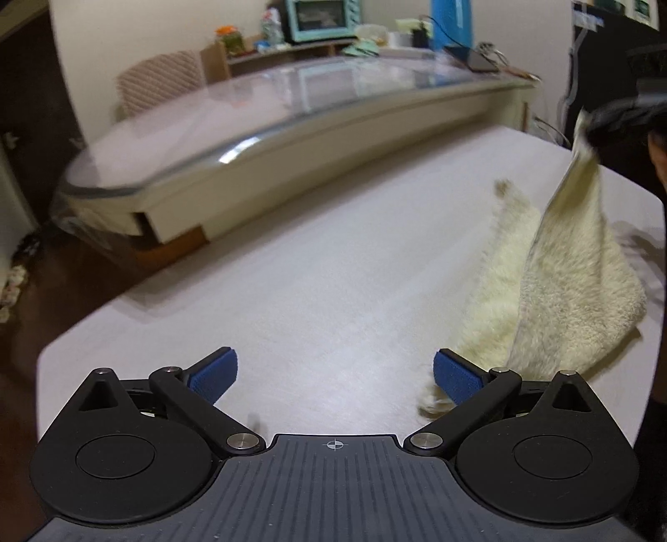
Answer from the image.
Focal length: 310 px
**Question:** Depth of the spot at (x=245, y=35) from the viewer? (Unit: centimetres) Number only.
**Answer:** 127.6

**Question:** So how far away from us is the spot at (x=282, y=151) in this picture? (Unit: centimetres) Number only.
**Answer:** 29.8

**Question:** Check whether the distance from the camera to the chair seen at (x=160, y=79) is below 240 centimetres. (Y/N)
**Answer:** Y

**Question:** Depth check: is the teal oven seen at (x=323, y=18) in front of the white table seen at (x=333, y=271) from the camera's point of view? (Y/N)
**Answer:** N

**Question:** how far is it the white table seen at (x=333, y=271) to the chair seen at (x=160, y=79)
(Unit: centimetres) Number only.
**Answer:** 152.4

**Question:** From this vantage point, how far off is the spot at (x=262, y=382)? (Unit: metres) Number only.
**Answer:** 0.187

